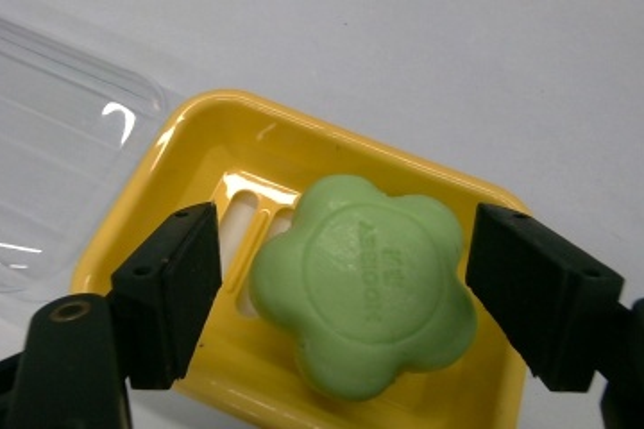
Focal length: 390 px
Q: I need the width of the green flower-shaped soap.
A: 2.3 inches
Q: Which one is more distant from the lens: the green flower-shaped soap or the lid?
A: The lid
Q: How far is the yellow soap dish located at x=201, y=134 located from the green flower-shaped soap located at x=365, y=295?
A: 3.2 inches
